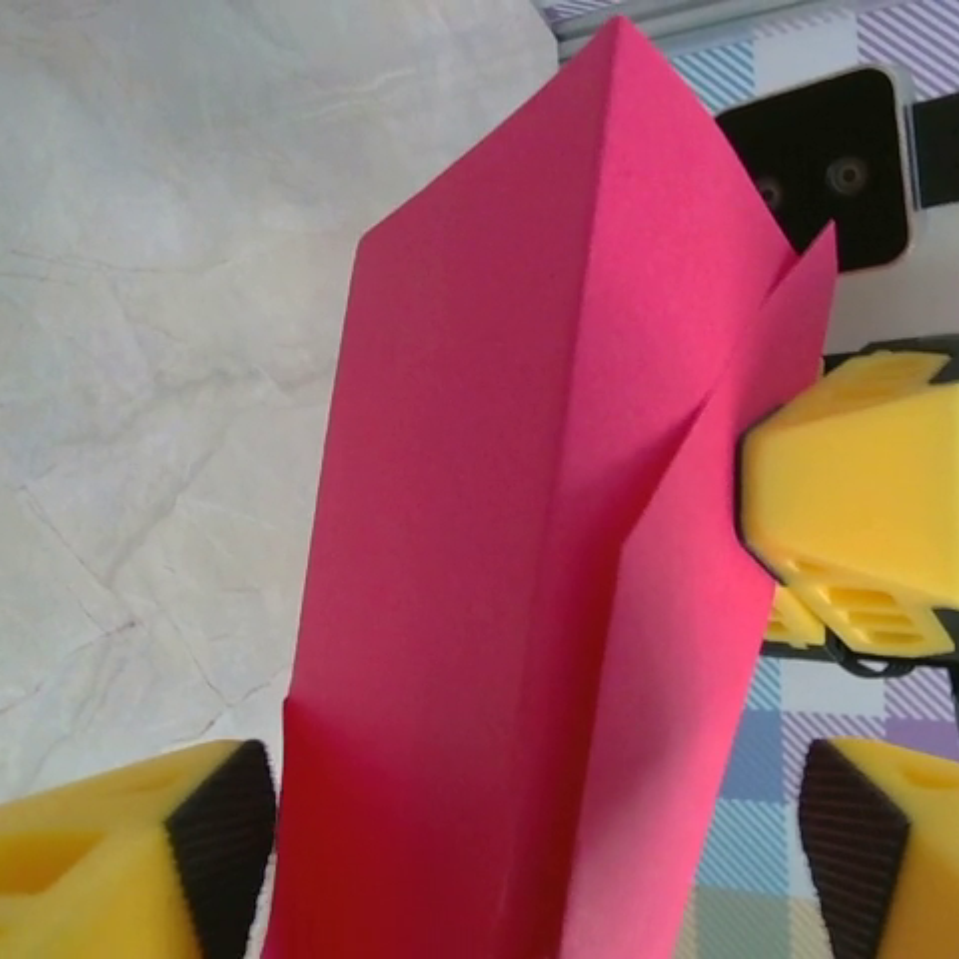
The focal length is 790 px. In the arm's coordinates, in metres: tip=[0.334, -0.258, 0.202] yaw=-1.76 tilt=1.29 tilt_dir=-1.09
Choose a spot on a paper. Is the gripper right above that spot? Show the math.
Paper: pixel (540, 600)
Spot straight below the gripper: (534, 778)
Offset right in the picture ≈ -0.010 m
Offset up in the picture ≈ 0.020 m
Picture right, in the arm's axes = (cos(yaw), sin(yaw)) = (cos(-1.76), sin(-1.76)) = (-0.188, -0.982)
Picture up, in the arm's axes = (-sin(yaw), cos(yaw)) = (0.982, -0.188)
Move = offset right * picture right + offset up * picture up = -0.010 * (-0.188, -0.982) + 0.020 * (0.982, -0.188) = (0.022, 0.006) m
Goal = tip + move = (0.334, -0.258) + (0.022, 0.006) = (0.356, -0.252) m
Distance to move = sqrt(0.022^2 + 0.006^2) = 0.023 m
Lined up (within 0.02 m)? 0.023 >= 0.02, so no
